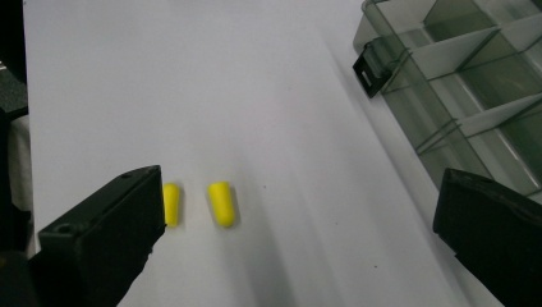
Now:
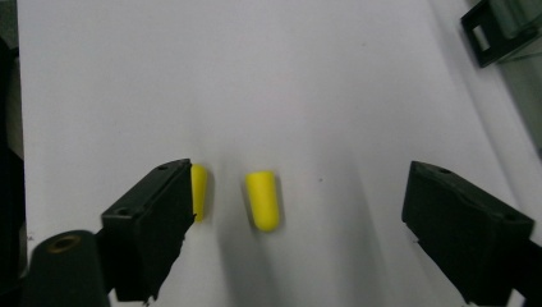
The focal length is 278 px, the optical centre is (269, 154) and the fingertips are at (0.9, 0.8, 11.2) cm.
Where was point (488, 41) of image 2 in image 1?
[370, 80]
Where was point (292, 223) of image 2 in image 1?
[245, 220]
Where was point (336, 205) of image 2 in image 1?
[278, 204]
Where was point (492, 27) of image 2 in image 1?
[369, 71]
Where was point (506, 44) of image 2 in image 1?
[378, 81]
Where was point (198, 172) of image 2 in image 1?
[171, 188]
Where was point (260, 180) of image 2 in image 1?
[218, 188]
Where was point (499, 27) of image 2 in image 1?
[371, 71]
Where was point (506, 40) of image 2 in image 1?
[377, 79]
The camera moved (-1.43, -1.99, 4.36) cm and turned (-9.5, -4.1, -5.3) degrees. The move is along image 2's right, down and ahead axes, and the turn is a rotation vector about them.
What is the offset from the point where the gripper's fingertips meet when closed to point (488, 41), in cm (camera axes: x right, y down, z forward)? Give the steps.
Match in image 1: (370, 80)
Lens distortion: small
Without the rotation = (370, 80) rotated by (9.5, 4.1, 5.3) degrees = (409, 36)
Disparity in x = 409 − 488 = -79 px
Pixels from centre = 409 − 269 = 140 px
Depth = (focal length × move right − pixels from centre × move ahead) / disparity = (278 × (-1.43) − 140 × 4.36) / (-79) = (-397.54 − 610.4) / (-79) = -1007.94 / (-79) = 12.8 cm
Right of the camera = (x − centre x) × depth / focal length = (488 − 269) × 12.8 / 278 = 10.1 cm
Down from the camera = (y − centre y) × depth / focal length = (41 − 154) × 12.8 / 278 = -5.2 cm
From the fingertips = (right, down, depth) − fingertips = (10.1, -5.2, 12.8) − (0.9, 0.8, 11.2) = (9.2, -6.0, 1.6) cm
Between the fingers? no
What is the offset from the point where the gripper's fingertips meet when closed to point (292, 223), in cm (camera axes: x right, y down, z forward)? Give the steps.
Match in image 1: (245, 220)
Lens distortion: small
Without the rotation = (245, 220) rotated by (9.5, 4.1, 5.3) degrees = (262, 171)
Disparity in y = 171 − 223 = -52 px
Pixels from centre = 171 − 154 = 17 px
Depth = (focal length × move down − pixels from centre × move ahead) / disparity = (278 × (-1.99) − 17 × 4.36) / (-52) = (-553.22 − 74.12) / (-52) = -627.34 / (-52) = 12.1 cm
Right of the camera = (x − centre x) × depth / focal length = (292 − 269) × 12.1 / 278 = 1.0 cm
Down from the camera = (y − centre y) × depth / focal length = (223 − 154) × 12.1 / 278 = 3.0 cm
From the fingertips = (right, down, depth) − fingertips = (1.0, 3.0, 12.1) − (0.9, 0.8, 11.2) = (0.1, 2.2, 0.9) cm
Between the fingers? no
